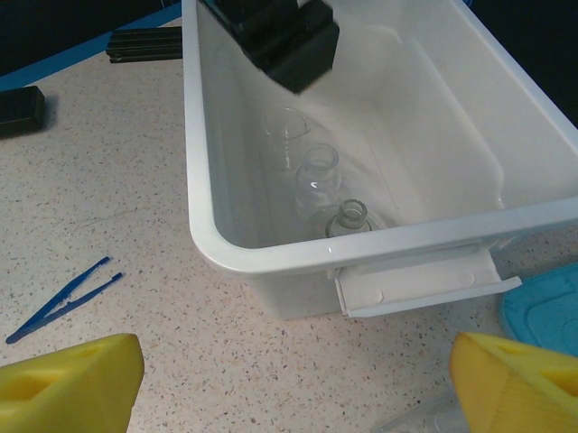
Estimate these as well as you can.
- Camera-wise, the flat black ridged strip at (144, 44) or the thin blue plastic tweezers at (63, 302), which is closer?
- The thin blue plastic tweezers
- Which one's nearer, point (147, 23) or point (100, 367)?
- Point (100, 367)
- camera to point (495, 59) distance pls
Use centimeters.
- 25.8 centimeters
